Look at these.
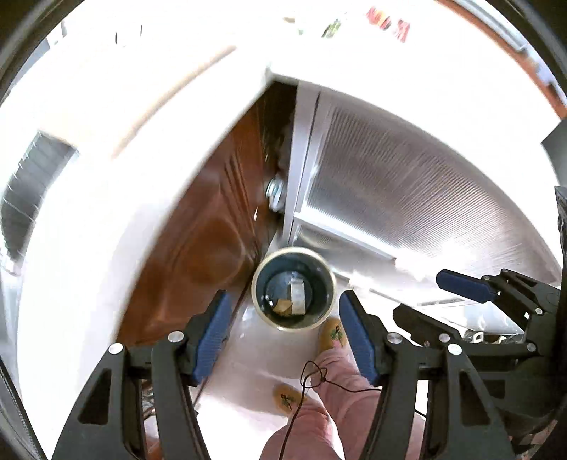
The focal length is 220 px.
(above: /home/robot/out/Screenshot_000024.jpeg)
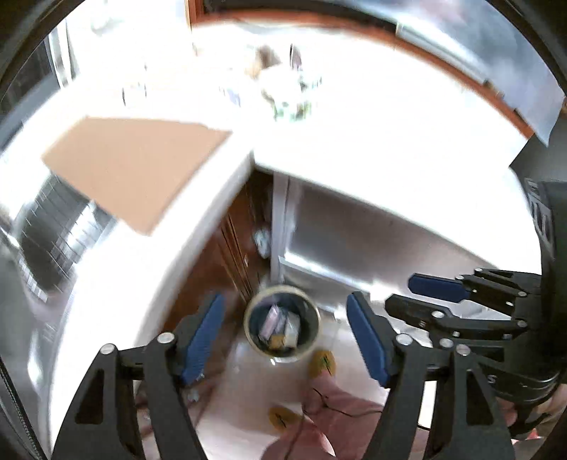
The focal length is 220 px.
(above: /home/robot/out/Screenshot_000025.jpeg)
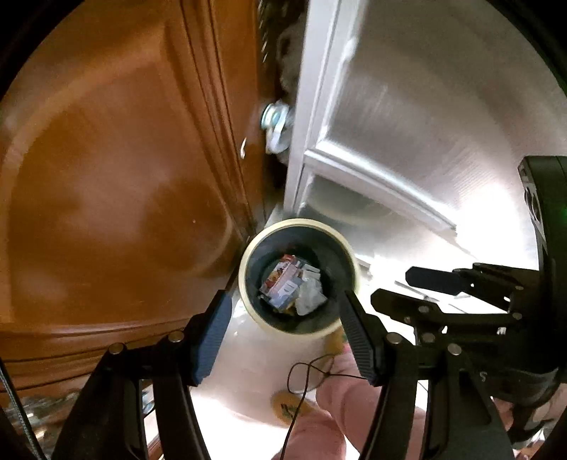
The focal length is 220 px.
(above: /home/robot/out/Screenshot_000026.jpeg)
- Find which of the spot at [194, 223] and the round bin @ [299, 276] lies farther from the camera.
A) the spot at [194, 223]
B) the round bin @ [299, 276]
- B) the round bin @ [299, 276]
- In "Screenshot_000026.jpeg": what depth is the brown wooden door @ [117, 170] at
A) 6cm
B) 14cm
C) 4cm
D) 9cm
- D) 9cm
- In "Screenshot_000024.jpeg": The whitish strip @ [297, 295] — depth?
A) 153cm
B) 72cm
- B) 72cm
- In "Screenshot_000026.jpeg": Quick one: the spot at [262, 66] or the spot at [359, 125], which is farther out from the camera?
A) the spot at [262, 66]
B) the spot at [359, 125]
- B) the spot at [359, 125]
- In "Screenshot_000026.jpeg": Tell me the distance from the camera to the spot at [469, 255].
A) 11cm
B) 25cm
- B) 25cm
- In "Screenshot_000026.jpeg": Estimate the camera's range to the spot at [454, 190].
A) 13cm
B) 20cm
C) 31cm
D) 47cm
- B) 20cm
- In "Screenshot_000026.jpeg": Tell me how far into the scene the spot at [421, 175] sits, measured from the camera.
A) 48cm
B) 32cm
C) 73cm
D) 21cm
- D) 21cm
